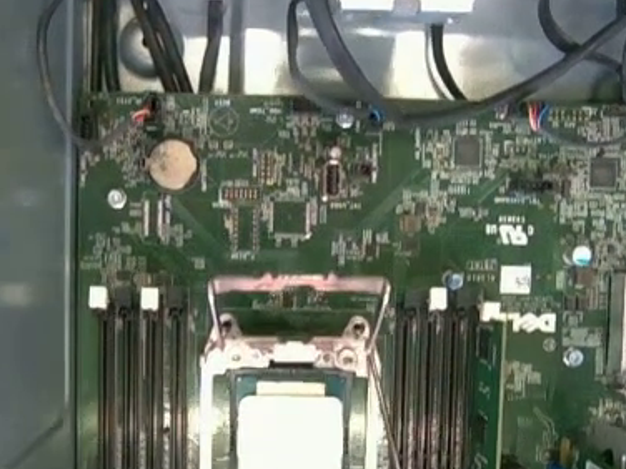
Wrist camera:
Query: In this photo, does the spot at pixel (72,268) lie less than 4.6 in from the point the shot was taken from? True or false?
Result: False
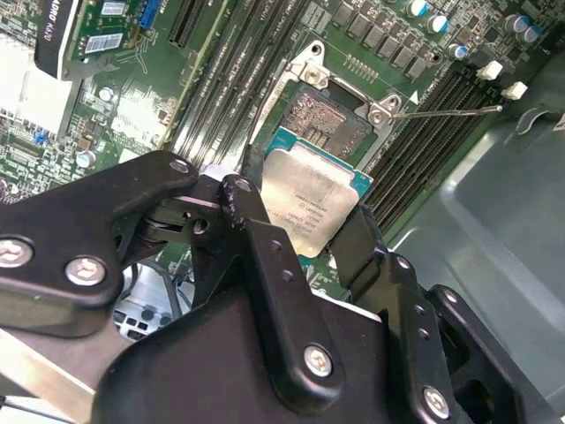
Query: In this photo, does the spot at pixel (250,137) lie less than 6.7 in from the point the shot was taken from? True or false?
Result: False
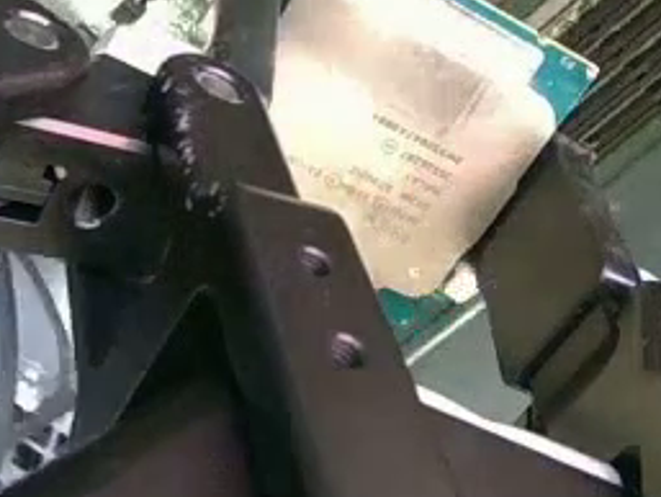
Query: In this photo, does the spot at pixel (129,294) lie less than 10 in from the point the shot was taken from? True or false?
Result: True
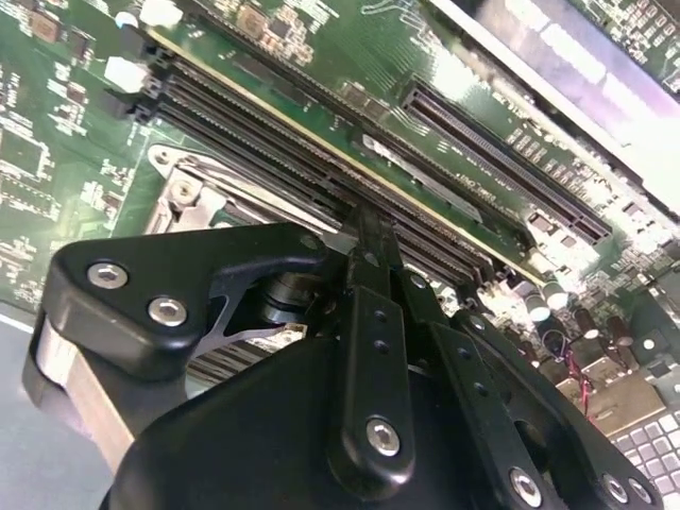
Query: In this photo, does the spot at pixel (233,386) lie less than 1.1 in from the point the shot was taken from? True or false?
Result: False
